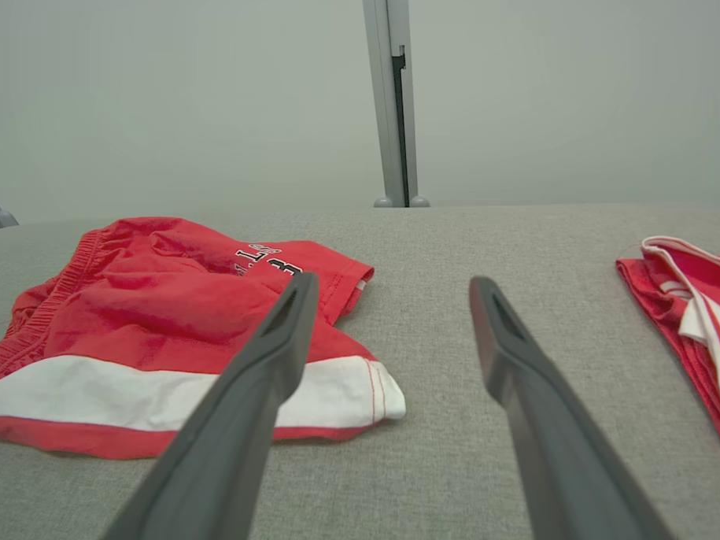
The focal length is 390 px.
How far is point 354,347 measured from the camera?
220 mm

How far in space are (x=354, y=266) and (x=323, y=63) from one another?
0.484m

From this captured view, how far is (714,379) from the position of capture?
0.187 metres

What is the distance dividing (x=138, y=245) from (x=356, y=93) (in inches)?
17.10

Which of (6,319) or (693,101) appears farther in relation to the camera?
(693,101)

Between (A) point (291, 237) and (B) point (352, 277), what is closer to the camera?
(B) point (352, 277)

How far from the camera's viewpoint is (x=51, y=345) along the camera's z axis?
0.845 feet

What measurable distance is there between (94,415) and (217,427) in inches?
8.32

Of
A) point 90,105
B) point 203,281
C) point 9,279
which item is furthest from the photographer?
point 90,105

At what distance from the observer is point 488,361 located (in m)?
0.084

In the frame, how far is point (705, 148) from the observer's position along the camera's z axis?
21.69 inches

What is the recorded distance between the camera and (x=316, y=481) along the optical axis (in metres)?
0.194

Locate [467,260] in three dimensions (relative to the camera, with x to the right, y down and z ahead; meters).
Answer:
(0.093, -0.009, 0.324)

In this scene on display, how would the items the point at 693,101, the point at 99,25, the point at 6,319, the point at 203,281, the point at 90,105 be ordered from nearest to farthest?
the point at 203,281, the point at 6,319, the point at 693,101, the point at 99,25, the point at 90,105

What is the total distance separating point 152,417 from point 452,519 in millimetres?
169

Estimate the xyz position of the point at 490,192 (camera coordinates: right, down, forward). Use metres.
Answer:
(0.241, -0.143, 0.688)

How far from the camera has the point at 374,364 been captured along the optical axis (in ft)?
0.705

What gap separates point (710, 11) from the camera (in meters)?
0.456

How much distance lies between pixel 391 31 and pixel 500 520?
2.097ft

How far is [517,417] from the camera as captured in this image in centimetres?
7.2

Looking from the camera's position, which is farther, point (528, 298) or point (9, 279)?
point (9, 279)

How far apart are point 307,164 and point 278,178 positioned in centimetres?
7.0

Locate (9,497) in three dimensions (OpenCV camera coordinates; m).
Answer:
(-0.188, 0.122, 0.215)
